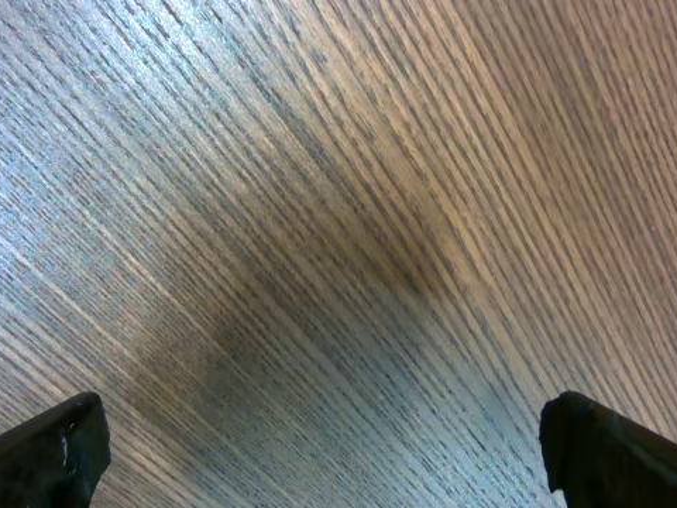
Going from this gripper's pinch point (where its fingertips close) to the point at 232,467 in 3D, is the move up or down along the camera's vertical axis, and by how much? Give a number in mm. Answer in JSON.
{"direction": "down", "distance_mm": 21}

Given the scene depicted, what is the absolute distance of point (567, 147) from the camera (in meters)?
0.113

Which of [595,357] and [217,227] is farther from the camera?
[595,357]

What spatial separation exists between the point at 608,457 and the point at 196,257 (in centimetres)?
8.8

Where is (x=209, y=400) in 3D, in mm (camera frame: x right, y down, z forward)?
(-32, 36, 111)

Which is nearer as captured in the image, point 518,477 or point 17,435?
point 17,435

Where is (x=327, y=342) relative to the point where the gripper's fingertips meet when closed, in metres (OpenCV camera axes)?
(-0.001, -0.012, 0.018)

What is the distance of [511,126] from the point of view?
109 mm

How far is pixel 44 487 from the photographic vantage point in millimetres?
75

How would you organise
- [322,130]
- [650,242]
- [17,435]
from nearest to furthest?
[17,435] → [322,130] → [650,242]

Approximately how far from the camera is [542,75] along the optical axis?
0.352 ft

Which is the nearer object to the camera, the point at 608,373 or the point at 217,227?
the point at 217,227

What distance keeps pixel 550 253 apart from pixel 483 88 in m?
0.046

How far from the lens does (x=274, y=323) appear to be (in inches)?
4.31

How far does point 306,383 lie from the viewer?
0.115 meters

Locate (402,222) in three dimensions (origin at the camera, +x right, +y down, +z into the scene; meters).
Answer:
(0.015, -0.008, 0.109)

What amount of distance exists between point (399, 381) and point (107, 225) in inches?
3.14

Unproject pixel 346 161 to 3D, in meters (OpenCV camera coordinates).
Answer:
(0.002, -0.021, 0.104)

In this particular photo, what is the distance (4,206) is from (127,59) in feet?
0.129

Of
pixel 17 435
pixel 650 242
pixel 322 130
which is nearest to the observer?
pixel 17 435

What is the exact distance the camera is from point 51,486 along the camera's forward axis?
0.077 metres

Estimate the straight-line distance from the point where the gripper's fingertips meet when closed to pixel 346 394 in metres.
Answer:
0.023

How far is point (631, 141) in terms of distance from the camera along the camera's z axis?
4.55 inches

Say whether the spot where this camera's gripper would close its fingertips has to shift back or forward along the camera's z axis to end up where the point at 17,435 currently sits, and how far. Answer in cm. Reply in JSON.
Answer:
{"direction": "back", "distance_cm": 2.4}

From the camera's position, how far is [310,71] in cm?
9.8

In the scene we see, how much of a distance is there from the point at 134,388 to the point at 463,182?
0.092 m

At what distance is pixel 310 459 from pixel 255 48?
0.101 meters
